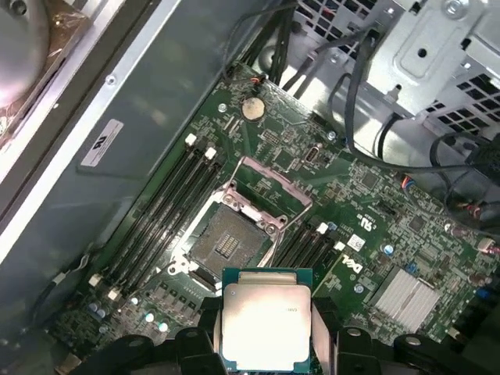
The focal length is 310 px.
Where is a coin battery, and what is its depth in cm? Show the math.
Position in the image: (252, 108)
Edge pixels: (241, 108), (264, 108)
Size in the image = 264 - 241 = 23 px
Actual size: about 2.0 cm
Depth = focal length * actual size / size in the image = 310 * 2.0 / 23 = 27.0 cm
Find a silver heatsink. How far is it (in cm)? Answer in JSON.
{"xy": [402, 296], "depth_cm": 27.0}
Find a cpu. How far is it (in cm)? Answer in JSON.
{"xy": [263, 325], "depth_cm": 14.7}
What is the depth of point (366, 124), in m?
0.29
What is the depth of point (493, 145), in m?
0.22
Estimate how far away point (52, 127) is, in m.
0.13
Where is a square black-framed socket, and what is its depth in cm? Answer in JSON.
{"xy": [228, 237], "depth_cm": 27.9}
